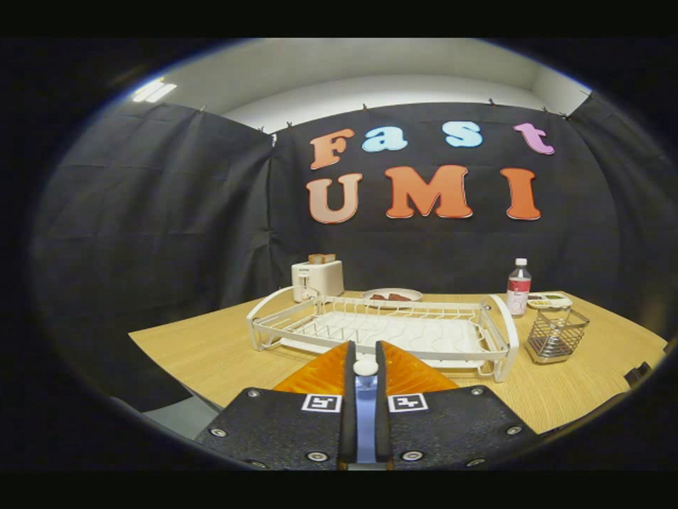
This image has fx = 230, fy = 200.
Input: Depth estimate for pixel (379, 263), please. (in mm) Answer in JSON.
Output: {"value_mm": 990}
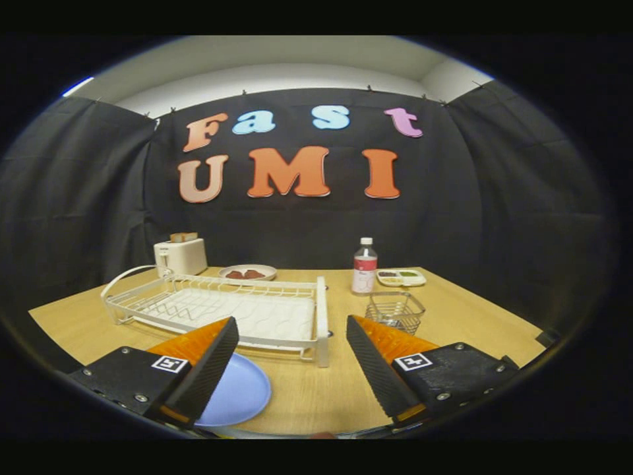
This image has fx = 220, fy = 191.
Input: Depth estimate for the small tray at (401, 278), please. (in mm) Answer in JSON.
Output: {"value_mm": 662}
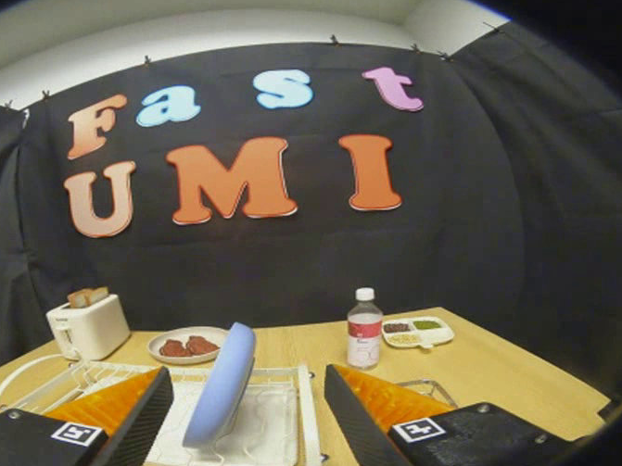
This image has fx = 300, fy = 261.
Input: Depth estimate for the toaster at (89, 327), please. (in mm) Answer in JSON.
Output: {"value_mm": 518}
